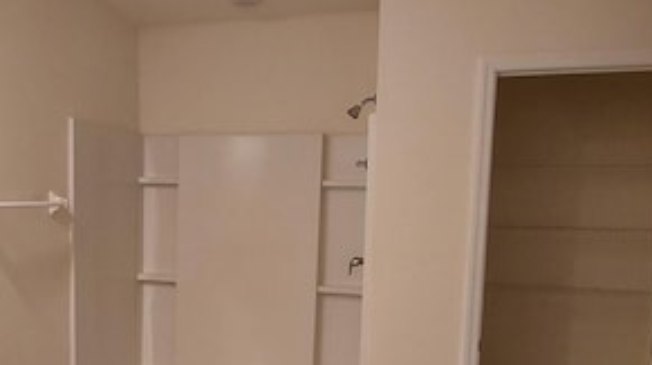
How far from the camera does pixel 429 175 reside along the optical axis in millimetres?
2472

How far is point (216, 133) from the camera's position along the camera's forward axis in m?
3.53

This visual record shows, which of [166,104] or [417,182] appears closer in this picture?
[417,182]

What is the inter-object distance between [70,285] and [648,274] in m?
2.75

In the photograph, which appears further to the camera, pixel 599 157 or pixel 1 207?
pixel 599 157

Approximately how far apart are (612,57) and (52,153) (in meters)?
2.16

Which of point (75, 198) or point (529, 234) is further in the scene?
point (529, 234)

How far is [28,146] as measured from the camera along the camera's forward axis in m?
2.34

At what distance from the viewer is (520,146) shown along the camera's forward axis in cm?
334

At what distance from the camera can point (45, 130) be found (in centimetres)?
248

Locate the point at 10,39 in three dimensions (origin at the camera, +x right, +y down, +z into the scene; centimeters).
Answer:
(-122, -56, 225)

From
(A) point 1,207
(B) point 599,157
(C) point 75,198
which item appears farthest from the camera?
(B) point 599,157

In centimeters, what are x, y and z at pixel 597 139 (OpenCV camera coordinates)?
(124, -18, 330)

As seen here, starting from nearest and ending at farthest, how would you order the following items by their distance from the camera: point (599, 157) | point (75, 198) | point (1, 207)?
point (1, 207) < point (75, 198) < point (599, 157)

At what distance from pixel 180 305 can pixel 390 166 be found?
5.46 feet

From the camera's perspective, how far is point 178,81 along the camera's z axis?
3554 millimetres

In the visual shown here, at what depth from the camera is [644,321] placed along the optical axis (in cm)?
329

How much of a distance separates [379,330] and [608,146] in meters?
1.54

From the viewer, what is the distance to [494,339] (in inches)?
133

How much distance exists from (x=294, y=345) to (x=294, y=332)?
78 mm

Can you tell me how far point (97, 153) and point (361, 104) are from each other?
134 centimetres

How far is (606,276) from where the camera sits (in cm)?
329

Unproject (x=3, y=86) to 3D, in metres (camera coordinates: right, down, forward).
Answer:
(-1.23, -0.38, 2.19)
